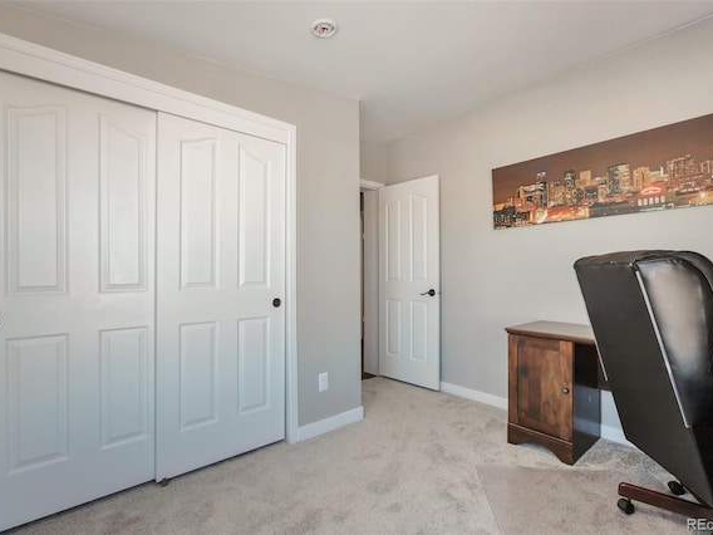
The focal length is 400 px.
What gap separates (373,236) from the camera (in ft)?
13.2

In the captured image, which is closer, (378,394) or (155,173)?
(155,173)

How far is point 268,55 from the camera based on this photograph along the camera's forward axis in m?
2.30

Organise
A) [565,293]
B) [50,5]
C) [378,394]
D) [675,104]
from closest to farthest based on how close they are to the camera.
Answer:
[50,5] → [675,104] → [565,293] → [378,394]

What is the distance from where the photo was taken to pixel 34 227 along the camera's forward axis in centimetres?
181

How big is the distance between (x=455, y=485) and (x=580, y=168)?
6.72 feet

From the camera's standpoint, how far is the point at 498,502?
71.9 inches

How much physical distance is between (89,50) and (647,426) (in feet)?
9.57

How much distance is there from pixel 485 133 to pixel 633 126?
3.37 feet

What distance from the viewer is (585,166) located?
250 cm

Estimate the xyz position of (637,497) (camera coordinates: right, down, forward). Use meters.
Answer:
(1.22, 1.00, 1.69)

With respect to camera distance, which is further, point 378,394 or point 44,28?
point 378,394

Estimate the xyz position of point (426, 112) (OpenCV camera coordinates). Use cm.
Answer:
(57, -126, 322)

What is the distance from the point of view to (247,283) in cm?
238

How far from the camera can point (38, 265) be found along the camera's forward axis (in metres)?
1.82

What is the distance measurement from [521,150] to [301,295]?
6.21ft

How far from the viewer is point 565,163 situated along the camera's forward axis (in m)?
2.60

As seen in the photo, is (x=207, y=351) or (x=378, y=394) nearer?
(x=207, y=351)

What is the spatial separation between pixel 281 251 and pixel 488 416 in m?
1.87

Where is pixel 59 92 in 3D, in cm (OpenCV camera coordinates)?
(-137, -81, 187)

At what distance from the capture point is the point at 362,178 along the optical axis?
383 centimetres

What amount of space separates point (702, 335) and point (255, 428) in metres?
2.20

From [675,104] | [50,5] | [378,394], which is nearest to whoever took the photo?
[50,5]
